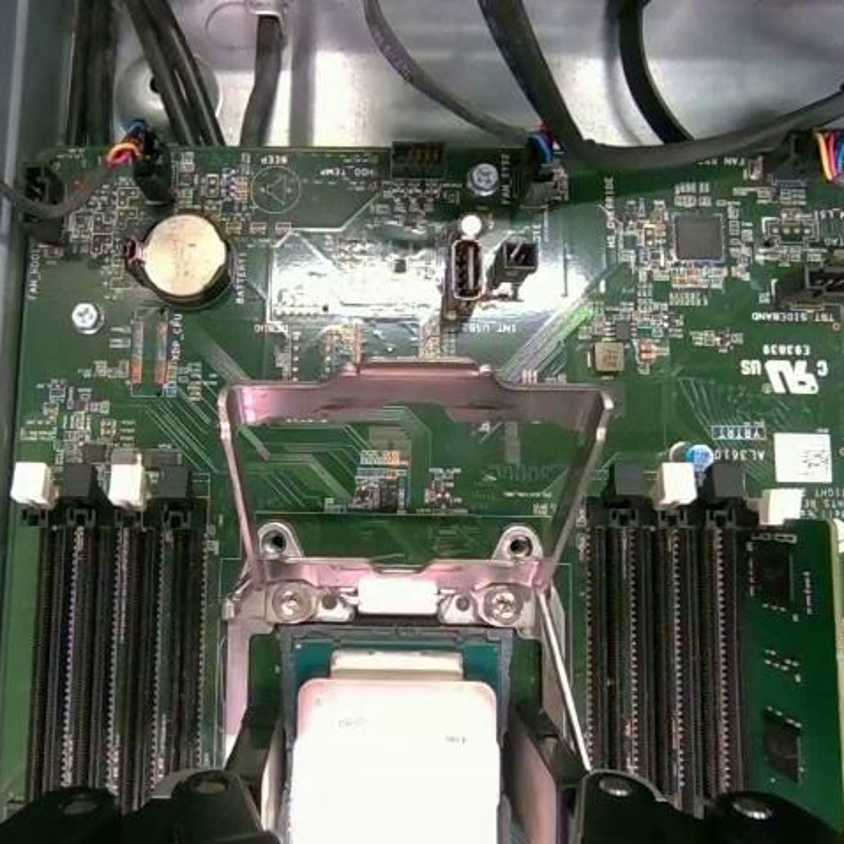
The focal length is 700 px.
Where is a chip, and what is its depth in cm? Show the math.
Position in the image: (698, 233)
Endpoints: (675, 237), (723, 237)
Apparent span = 723 − 675 = 48 px
Physical span ≈ 1.1 cm
Depth = focal length × physical span ÷ apparent span = 700 × 1.1 ÷ 48 = 16.0 cm
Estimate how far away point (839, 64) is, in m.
0.185
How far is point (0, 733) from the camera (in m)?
0.155
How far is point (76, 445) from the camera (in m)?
0.164
